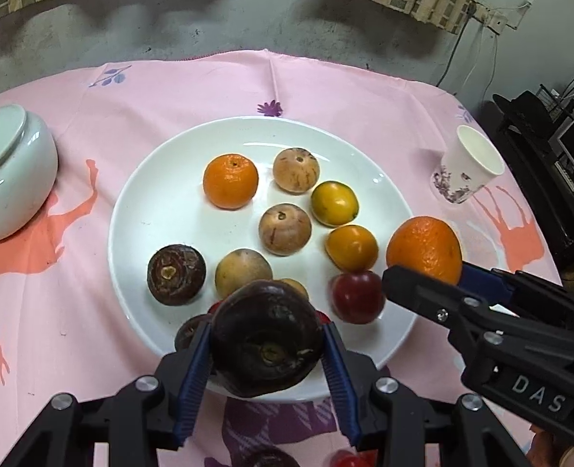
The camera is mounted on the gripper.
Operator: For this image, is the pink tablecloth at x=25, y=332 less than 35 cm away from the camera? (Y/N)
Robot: Y
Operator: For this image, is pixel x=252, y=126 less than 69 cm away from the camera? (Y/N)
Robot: Y
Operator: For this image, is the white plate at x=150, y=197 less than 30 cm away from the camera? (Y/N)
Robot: Y
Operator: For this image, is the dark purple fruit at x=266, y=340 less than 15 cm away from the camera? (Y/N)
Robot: Y
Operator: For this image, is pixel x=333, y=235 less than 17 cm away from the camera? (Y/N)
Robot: N
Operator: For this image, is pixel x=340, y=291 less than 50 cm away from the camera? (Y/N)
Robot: Y
